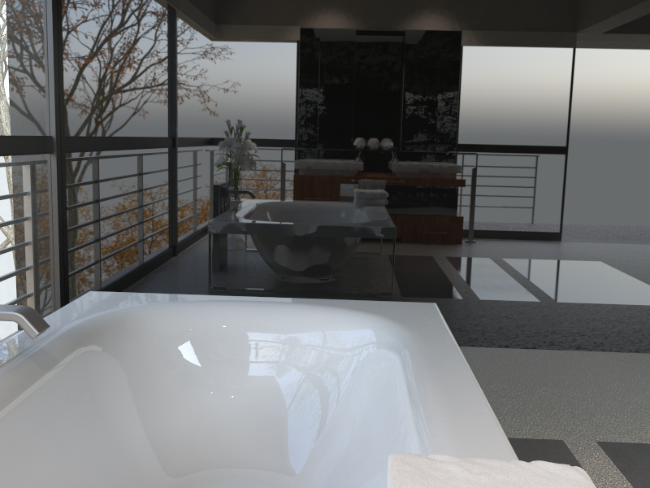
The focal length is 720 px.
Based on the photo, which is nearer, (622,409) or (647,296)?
(622,409)

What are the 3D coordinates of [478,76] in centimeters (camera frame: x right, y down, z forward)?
(79, -86, 373)

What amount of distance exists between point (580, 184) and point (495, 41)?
87 cm

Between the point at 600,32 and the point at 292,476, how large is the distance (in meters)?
2.73

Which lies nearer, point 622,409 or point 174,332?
point 174,332

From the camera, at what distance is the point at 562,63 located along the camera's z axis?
3.71 metres

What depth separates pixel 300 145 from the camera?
3.81 metres

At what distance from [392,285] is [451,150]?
30.8 inches

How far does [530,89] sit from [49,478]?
296cm

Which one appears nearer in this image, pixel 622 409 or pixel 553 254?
pixel 622 409

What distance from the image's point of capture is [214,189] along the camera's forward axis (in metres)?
3.86

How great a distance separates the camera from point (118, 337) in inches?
93.5

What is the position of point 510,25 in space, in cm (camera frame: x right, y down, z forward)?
(95, -111, 369)

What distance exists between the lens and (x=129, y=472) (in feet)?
7.00

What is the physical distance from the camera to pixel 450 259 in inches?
153

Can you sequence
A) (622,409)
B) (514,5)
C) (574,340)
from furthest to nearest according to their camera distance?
1. (574,340)
2. (514,5)
3. (622,409)

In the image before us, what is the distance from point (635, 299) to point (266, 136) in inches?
84.8

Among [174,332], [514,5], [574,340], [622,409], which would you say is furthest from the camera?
[574,340]

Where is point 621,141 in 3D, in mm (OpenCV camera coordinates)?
(1536, -529, 3758)

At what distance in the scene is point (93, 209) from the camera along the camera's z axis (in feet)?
12.8

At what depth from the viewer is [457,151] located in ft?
12.4

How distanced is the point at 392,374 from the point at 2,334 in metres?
3.41

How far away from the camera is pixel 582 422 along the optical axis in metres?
2.91
